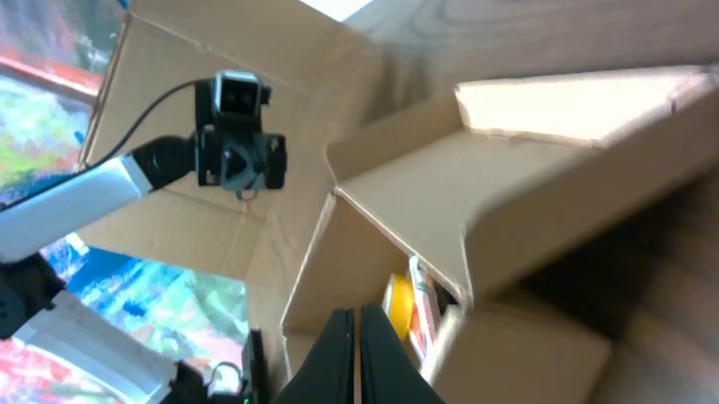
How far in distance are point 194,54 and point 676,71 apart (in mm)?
973

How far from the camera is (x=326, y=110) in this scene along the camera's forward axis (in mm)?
815

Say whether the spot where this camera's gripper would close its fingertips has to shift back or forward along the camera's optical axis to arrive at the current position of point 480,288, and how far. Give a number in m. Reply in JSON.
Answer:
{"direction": "forward", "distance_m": 0.039}

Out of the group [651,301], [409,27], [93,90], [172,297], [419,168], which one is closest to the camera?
[651,301]

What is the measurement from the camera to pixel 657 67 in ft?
0.648

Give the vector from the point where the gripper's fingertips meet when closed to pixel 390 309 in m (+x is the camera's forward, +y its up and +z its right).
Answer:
(0.215, -0.058, 0.029)

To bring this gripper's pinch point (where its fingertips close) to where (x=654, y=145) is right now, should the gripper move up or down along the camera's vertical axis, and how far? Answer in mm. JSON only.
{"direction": "up", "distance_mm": 56}

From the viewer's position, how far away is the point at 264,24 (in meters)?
0.942

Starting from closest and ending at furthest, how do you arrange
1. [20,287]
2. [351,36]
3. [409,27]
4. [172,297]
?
[20,287], [409,27], [351,36], [172,297]

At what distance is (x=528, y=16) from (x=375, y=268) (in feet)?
0.831

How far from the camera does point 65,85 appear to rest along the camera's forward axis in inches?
33.85

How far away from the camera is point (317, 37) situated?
3.226ft

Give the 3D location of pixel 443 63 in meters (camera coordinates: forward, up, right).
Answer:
(0.412, 0.155, 0.099)

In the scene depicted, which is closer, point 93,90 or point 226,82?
point 226,82

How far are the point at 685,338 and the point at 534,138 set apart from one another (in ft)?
0.463

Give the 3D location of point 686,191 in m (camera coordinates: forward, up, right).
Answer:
(0.169, 0.004, 0.155)

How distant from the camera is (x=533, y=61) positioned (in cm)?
28.5

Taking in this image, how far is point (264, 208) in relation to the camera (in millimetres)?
1062

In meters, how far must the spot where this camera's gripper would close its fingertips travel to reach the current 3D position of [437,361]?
0.063

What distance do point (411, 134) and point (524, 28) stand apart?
12.9cm

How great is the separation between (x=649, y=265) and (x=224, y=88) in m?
0.381

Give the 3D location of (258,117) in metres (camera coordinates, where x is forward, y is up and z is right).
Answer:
(0.422, 0.096, -0.113)

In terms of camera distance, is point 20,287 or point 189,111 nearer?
point 20,287

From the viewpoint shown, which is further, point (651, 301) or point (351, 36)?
point (351, 36)

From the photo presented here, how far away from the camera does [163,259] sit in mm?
1018

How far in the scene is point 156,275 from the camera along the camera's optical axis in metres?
1.040

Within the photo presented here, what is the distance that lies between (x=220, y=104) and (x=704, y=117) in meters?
0.384
